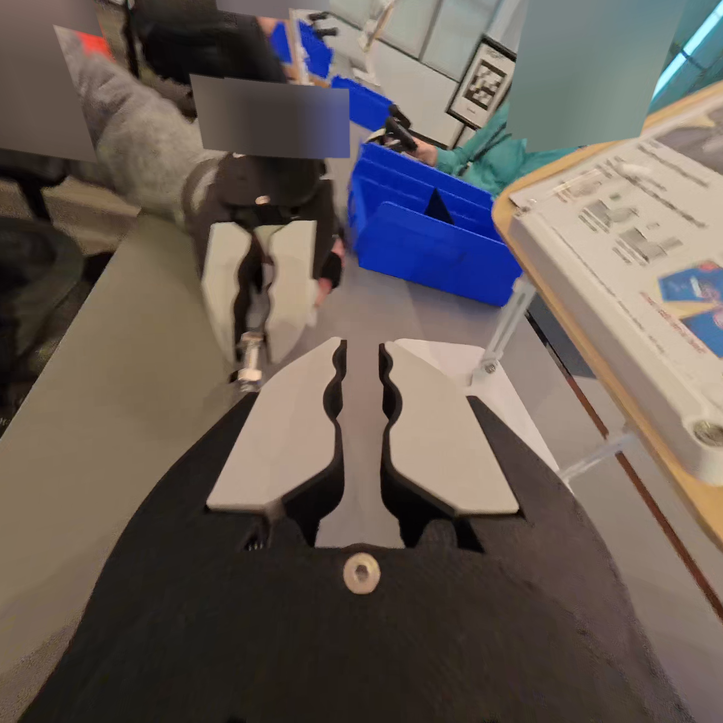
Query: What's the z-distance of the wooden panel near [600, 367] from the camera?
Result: Close to 179 mm.
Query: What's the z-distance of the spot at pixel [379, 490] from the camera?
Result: Close to 247 mm.
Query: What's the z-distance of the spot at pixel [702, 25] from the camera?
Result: Close to 3749 mm.
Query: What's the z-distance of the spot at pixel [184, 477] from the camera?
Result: Close to 70 mm.
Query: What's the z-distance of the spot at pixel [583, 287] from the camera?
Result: Close to 185 mm.
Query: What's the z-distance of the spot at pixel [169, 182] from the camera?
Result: Close to 314 mm.
